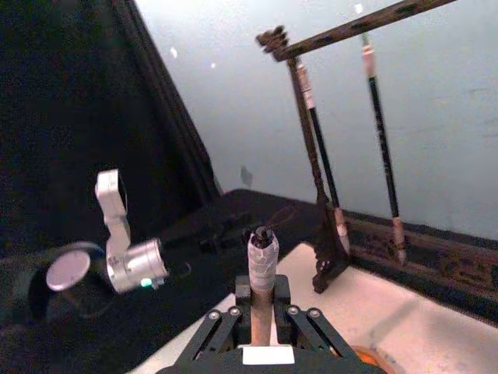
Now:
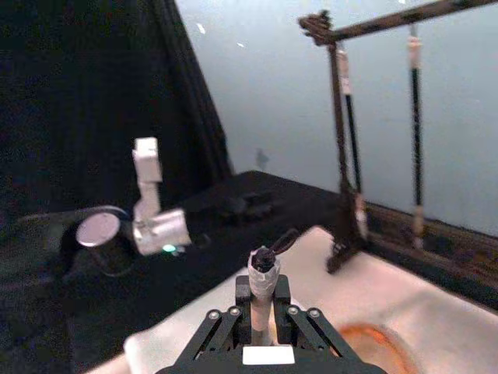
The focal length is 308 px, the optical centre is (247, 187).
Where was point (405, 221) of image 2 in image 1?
[387, 233]
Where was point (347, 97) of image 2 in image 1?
[311, 110]
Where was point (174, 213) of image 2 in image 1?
[147, 246]
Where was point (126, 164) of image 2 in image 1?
hidden
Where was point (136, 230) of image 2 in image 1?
[109, 267]
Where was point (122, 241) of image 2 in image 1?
[96, 281]
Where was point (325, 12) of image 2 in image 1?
[281, 28]
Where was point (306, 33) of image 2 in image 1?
[266, 50]
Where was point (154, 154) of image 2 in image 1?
[115, 188]
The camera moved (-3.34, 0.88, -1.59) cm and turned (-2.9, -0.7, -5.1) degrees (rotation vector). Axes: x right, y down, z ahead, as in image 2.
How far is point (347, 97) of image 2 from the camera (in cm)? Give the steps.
Match in image 1: (311, 110)
Lens distortion: small
Without the rotation = (311, 110) rotated by (2.9, 0.7, 5.1) degrees = (323, 99)
Shift in x = 323 - 347 = -24 px
Pixels from centre = 323 - 247 = 76 px
Depth = (focal length * move right - pixels from centre * move ahead) / shift = (308 * (-3.34) - 76 * (-1.59)) / (-24) = (-1028.72 - (-120.84)) / (-24) = -907.88 / (-24) = 37.8 cm
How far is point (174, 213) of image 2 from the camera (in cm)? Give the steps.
Match in image 1: (147, 246)
Lens distortion: small
Without the rotation = (147, 246) rotated by (2.9, 0.7, 5.1) degrees = (148, 221)
Shift in x = 148 - 174 = -26 px
Pixels from centre = 148 - 247 = -99 px
Depth = (focal length * move right - pixels from centre * move ahead) / shift = (308 * (-3.34) - (-99) * (-1.59)) / (-26) = (-1028.72 - 157.41) / (-26) = -1186.13 / (-26) = 45.6 cm
